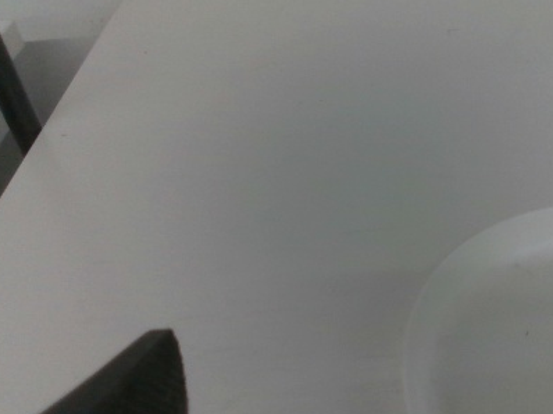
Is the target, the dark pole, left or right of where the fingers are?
Left.

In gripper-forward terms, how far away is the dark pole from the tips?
294 millimetres.

